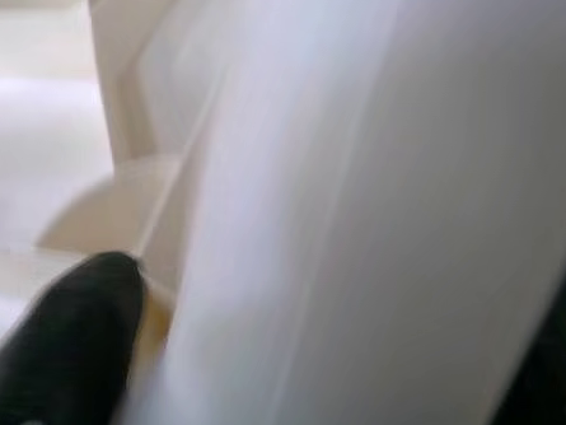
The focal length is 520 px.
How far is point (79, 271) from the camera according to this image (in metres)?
0.079

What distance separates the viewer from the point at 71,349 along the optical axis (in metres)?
0.065

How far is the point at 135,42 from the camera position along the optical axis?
0.673 feet

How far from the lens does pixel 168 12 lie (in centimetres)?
22.5

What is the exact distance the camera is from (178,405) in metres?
0.062

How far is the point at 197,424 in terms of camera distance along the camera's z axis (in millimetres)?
60

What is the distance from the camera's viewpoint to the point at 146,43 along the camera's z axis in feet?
0.684
